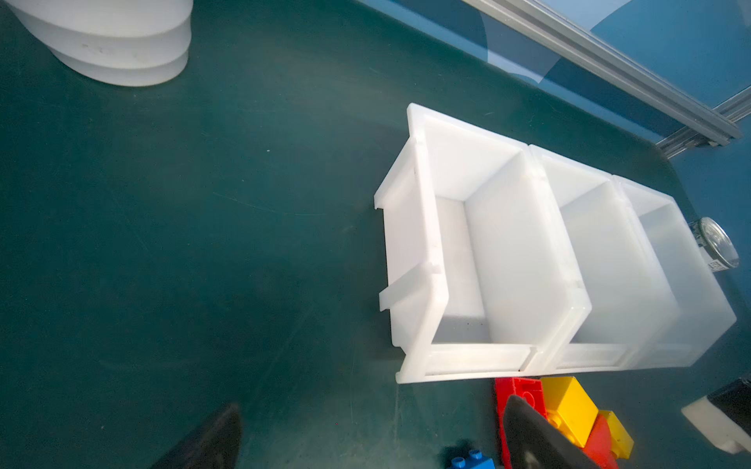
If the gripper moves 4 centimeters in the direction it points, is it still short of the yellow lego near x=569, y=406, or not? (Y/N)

Y.

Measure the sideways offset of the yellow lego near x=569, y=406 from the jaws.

16.1 centimeters right to line up with the yellow lego near x=569, y=406.

